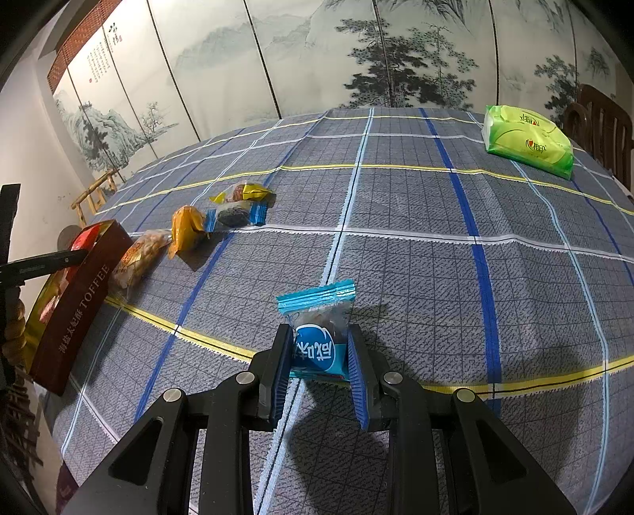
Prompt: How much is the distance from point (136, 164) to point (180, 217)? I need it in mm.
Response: 1792 mm

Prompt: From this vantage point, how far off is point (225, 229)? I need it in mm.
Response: 223 mm

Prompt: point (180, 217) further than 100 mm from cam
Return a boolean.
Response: true

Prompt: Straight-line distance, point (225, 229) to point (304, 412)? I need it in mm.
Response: 179 mm

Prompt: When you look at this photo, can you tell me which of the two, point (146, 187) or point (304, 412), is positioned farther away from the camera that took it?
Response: point (146, 187)

